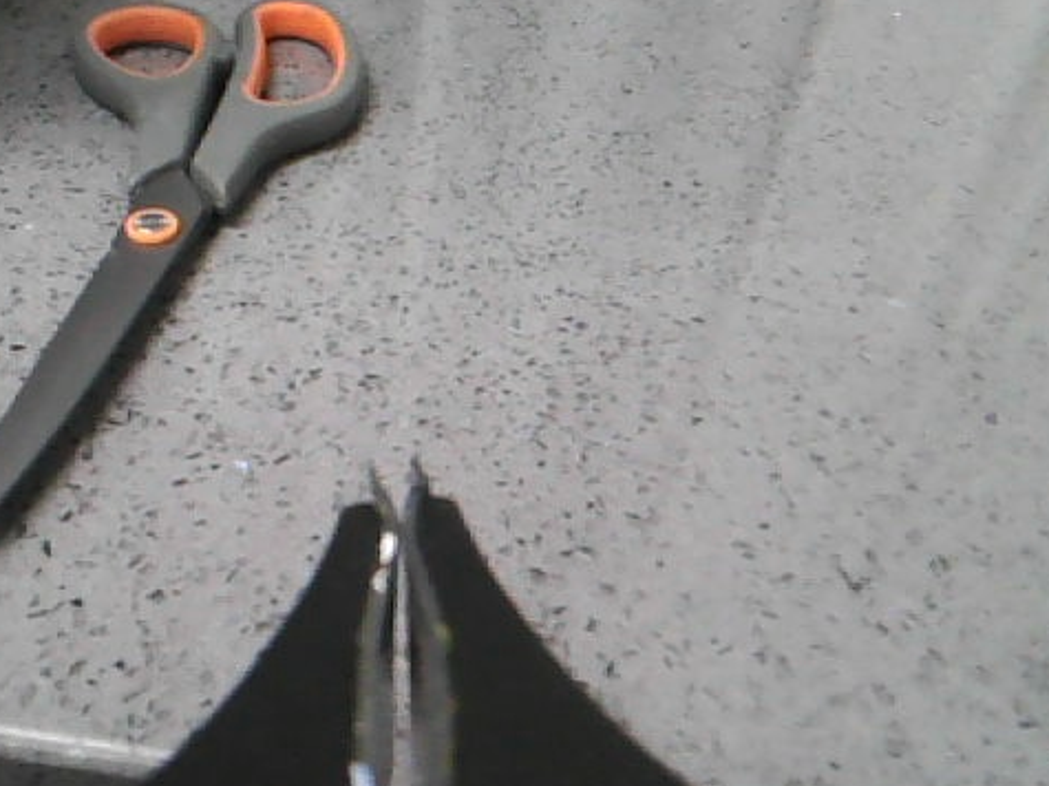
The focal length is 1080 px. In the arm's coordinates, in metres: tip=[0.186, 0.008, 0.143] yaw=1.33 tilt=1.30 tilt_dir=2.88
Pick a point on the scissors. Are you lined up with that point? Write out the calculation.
Scissors: at (184, 153)
Spot straight below the gripper: (396, 774)
Offset right in the image ≈ -0.046 m
Offset up in the image ≈ 0.141 m
Image right, in the arm's axes = (cos(yaw), sin(yaw)) = (cos(1.33), sin(1.33)) = (0.238, 0.971)
Image up, in the arm's axes = (-sin(yaw), cos(yaw)) = (-0.971, 0.238)
Move = offset right · image right + offset up · image up = -0.046 · (0.238, 0.971) + 0.141 · (-0.971, 0.238) = (-0.148, -0.011) m
New position = tip + move = (0.186, 0.008) + (-0.148, -0.011) = (0.038, -0.003) m
Length of the move = √((-0.148)² + (-0.011)²) = 0.148 m
Lined up (within 0.02 m)? 0.148 ≥ 0.02, so no
